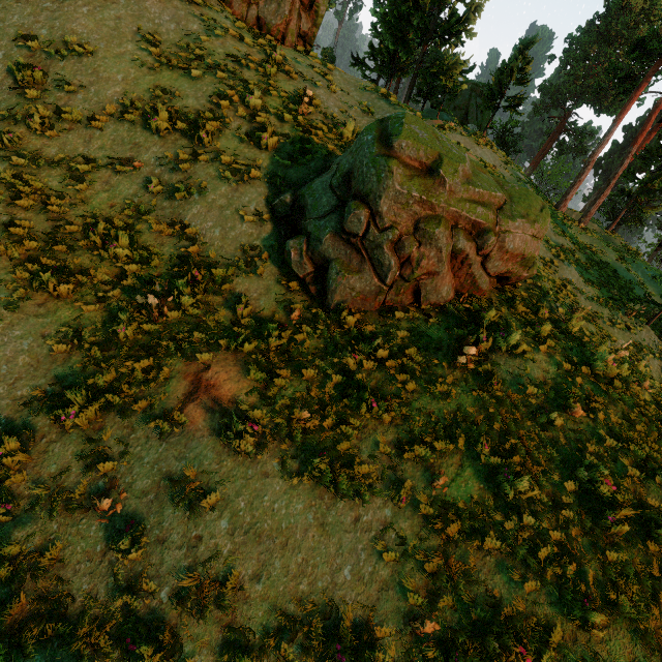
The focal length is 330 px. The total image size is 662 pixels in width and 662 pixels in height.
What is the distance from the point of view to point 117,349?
618cm

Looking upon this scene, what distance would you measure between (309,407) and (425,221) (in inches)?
167

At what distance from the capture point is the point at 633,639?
493 cm

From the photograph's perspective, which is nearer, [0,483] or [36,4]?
[0,483]

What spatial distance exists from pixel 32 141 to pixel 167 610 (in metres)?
9.73

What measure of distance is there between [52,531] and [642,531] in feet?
30.8

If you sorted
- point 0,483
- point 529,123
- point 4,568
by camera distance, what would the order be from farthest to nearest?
point 529,123 > point 0,483 > point 4,568

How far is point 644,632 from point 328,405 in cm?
583

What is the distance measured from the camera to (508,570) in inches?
206

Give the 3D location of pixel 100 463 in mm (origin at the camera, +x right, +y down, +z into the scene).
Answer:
(-3599, 2078, 5176)

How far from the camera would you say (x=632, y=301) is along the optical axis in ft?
60.0

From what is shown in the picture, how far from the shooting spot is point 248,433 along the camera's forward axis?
548 centimetres

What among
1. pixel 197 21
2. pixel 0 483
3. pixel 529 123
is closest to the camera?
pixel 0 483

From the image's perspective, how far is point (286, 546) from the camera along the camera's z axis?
511 cm

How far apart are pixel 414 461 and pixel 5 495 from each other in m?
6.30

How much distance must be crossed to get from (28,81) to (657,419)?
16087 millimetres

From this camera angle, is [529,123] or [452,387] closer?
[452,387]

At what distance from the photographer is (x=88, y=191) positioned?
7508 millimetres

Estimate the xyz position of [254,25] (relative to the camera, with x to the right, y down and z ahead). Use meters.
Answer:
(-2.77, -11.12, 12.04)

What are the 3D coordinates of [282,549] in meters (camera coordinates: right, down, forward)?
(-0.74, 3.36, 5.09)

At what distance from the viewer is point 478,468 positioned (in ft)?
19.4

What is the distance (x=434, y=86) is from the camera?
34031 mm
